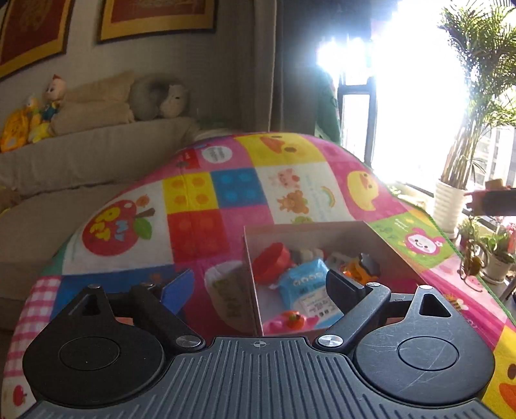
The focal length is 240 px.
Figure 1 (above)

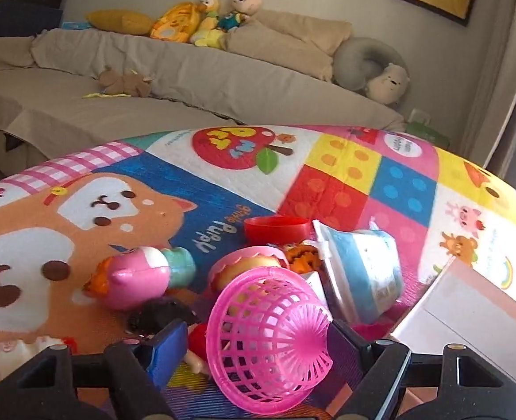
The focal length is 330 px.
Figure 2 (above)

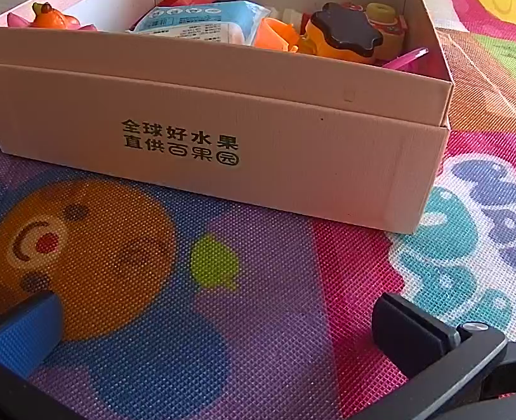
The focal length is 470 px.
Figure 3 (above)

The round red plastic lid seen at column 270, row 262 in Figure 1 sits 31.3 cm from the camera.
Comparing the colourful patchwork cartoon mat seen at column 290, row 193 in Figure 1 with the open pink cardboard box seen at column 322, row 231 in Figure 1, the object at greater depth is the colourful patchwork cartoon mat.
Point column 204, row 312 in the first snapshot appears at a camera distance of 27.5 cm.
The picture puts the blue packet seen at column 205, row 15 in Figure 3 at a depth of 23.3 cm.
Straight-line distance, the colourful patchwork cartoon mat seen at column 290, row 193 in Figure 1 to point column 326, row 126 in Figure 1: 114.0 cm.
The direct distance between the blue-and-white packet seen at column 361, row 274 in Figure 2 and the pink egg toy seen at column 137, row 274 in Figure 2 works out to 15.3 cm.
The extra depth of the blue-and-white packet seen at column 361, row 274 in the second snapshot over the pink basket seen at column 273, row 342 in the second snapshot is 10.1 cm.
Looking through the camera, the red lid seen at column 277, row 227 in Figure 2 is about 29.5 cm away.
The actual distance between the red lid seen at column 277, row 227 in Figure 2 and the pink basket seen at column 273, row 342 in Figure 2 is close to 17.2 cm.
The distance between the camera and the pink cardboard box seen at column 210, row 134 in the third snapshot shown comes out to 17.7 cm.
